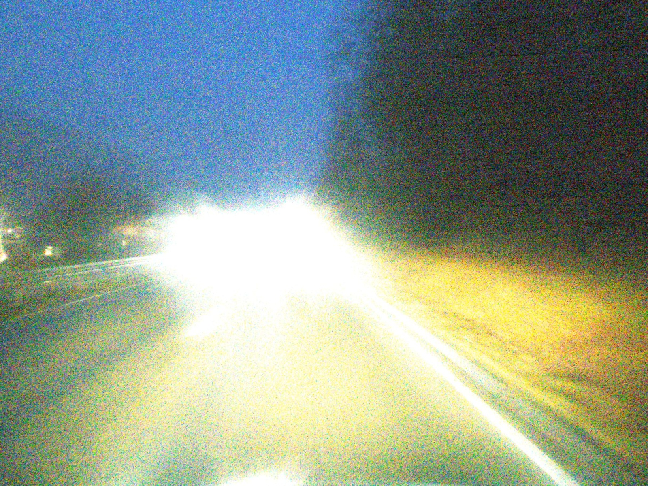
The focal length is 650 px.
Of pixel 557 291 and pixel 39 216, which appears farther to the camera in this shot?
pixel 39 216

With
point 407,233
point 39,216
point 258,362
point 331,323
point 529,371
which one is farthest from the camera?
point 39,216

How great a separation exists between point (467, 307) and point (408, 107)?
15624 millimetres

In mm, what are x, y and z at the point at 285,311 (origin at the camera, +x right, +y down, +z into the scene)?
(-821, 1385, 13873)

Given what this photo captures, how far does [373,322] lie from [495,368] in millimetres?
5152

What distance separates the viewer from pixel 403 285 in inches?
798

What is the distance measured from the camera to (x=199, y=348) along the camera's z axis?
30.4 ft

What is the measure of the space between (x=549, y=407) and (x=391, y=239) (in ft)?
141

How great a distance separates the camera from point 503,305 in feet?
40.3

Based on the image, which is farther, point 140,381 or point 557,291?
point 557,291

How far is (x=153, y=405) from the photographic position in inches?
240

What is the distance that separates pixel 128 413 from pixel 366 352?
4030 millimetres

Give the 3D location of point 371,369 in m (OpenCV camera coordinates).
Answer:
(0.55, 1.41, 7.64)

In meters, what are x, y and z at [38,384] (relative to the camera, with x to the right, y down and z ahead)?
(-2.94, 1.39, 6.71)

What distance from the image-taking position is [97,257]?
5499cm

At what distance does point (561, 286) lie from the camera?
450 inches

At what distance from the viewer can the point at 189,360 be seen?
8.18m

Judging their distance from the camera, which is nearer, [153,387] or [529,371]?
[153,387]

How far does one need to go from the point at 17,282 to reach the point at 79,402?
29.2 ft

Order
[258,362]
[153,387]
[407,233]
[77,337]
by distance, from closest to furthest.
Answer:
[153,387] < [258,362] < [77,337] < [407,233]

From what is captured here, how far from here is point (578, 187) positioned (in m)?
15.1

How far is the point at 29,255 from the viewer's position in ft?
154

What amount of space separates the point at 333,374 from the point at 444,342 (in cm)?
265
